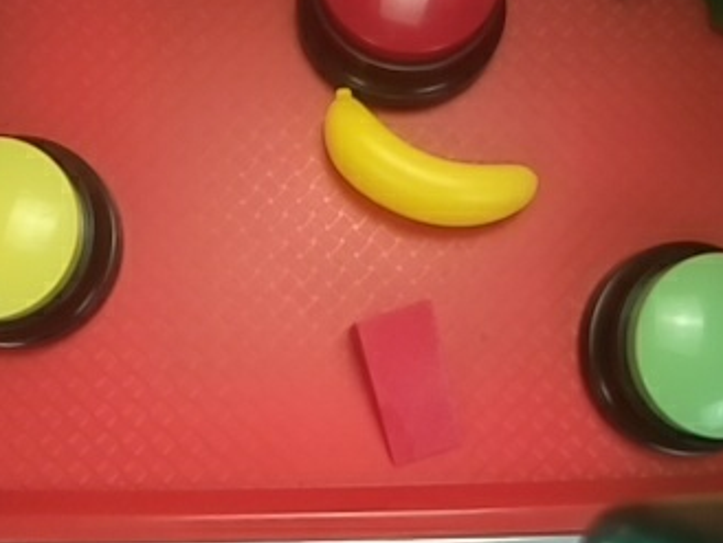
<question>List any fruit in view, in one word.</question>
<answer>Banana</answer>
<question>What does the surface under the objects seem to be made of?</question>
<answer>It seems to be made of textured plastic.</answer>
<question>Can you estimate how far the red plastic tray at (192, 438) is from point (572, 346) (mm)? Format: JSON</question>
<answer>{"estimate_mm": 156}</answer>
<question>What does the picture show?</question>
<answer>A yellow toy banana and a red block lie on a red tray, with red, yellow and green domed buttons around them.</answer>
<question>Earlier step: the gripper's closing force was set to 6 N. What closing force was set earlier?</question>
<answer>The closing force was set to 6 N.</answer>
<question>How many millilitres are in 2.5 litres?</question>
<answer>There are 2500 millilitres in 2.5 litres.</answer>
